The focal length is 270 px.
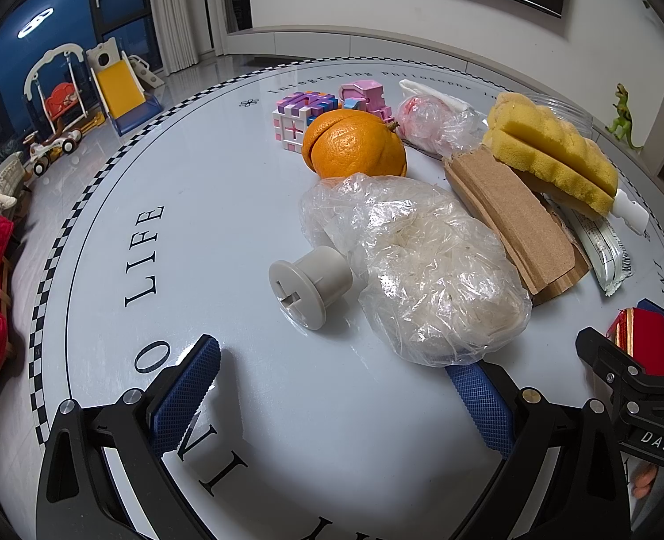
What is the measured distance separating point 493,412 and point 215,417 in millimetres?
105

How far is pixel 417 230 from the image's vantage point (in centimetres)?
9.7

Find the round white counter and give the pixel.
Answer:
(243,186)

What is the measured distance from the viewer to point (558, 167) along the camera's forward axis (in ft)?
0.354

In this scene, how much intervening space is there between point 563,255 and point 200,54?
3.930m

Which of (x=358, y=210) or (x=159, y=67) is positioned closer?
(x=358, y=210)

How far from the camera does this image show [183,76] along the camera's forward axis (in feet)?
6.464

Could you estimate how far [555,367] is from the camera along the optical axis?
10.1cm

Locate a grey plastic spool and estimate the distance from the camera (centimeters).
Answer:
(309, 292), 9.8 centimeters

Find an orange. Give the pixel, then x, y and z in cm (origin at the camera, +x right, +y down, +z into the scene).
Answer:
(354, 150), at (1.2, -6.2, 13.3)

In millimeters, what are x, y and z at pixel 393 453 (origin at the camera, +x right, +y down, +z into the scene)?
(24, 72, 88)

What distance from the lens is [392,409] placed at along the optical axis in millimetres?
98

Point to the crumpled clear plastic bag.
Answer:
(416,270)

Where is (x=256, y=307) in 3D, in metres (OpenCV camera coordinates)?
(-0.035, 0.018, 0.124)

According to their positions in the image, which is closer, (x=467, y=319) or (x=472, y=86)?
(x=467, y=319)

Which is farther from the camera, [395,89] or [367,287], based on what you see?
[395,89]

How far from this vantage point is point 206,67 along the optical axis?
209.7 centimetres

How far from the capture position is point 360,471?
0.084 meters

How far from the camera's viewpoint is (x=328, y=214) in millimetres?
107

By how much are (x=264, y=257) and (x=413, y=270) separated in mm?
82

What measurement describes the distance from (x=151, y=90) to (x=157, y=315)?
3.042 meters
